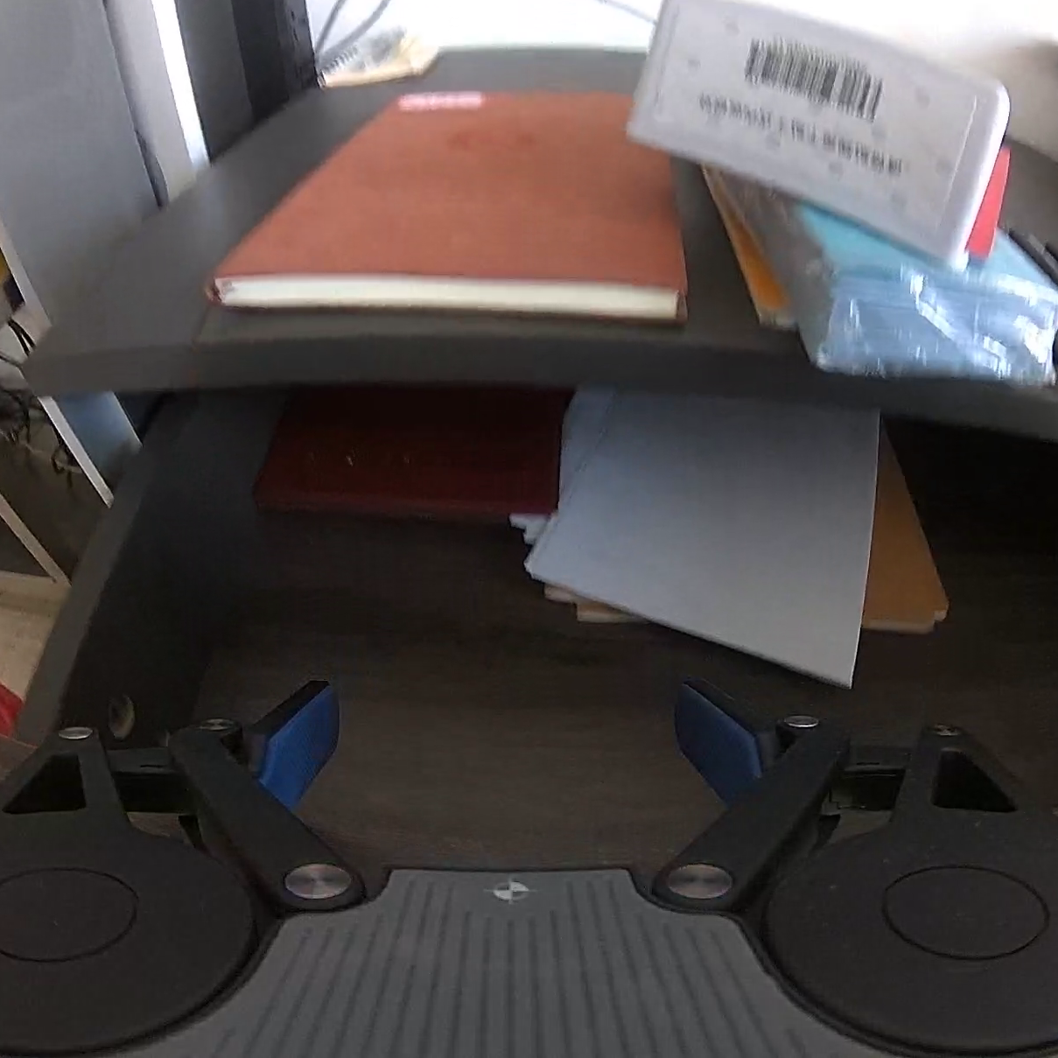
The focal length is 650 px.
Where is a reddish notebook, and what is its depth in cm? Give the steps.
Location: (391, 451)
Edge pixels: (271, 445), (558, 455)
Apparent size = sqrt((558 - 271)^2 + (455 - 445)^2) = 287 px
True size ≈ 14.0 cm
Depth = focal length * true size / apparent size = 650 * 14.0 / 287 = 31.7 cm
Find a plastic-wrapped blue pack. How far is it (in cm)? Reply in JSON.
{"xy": [882, 309], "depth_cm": 13.9}
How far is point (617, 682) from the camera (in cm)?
25.0
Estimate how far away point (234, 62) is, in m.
0.35
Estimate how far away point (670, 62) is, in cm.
15.1
